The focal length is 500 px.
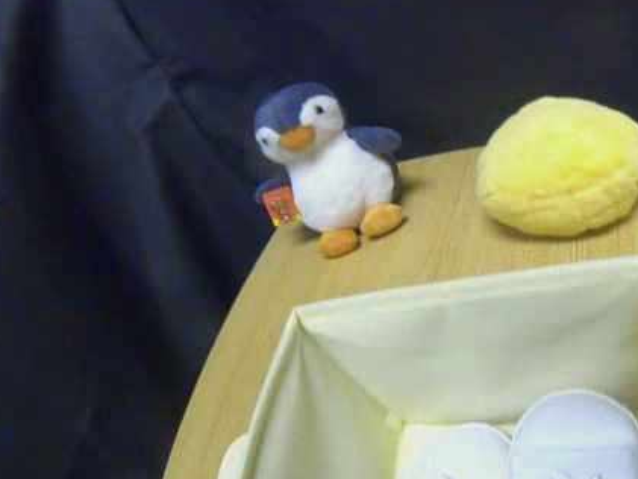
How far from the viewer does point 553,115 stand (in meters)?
0.42

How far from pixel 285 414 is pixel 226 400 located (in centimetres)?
28.0

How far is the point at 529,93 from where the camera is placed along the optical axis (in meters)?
0.69

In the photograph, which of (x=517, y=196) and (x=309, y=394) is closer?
(x=309, y=394)

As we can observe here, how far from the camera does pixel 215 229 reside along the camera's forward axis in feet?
3.35

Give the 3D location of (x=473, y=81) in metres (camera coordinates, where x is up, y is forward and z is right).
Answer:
(0.290, 0.722, 0.210)

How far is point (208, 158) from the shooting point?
0.99 m

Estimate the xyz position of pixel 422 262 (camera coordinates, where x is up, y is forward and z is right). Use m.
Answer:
(-0.029, 0.525, 0.110)

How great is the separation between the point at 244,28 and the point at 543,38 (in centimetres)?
51.3

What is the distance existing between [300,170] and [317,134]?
56 millimetres

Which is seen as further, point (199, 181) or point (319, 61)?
point (199, 181)

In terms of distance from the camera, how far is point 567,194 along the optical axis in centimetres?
39.4

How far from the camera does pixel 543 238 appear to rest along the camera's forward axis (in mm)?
464

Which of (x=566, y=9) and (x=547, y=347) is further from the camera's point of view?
(x=566, y=9)

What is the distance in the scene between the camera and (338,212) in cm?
58.6

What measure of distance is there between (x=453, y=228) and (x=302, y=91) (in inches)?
9.85

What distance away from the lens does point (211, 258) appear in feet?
3.42

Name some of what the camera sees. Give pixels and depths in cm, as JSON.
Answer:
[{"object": "round yellow cushion", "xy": [562, 165], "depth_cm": 38.9}, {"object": "plush penguin", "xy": [326, 170], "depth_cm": 56.9}, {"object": "cream fabric storage box", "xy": [462, 303], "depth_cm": 23.6}]
